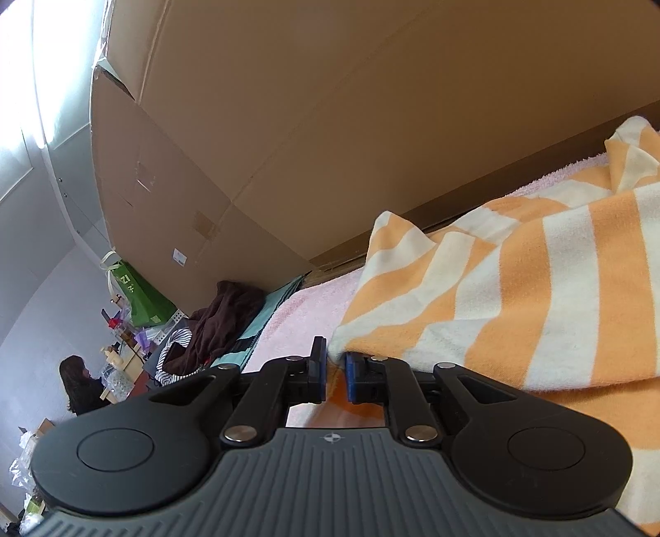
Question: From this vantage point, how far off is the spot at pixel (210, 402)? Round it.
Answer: ~7 cm

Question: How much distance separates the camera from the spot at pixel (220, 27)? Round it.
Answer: ~19 cm

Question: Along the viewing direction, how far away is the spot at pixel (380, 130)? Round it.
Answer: ~23 cm

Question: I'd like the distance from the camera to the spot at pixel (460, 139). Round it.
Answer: ~21 cm

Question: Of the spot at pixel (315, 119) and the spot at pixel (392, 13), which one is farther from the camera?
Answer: the spot at pixel (315, 119)

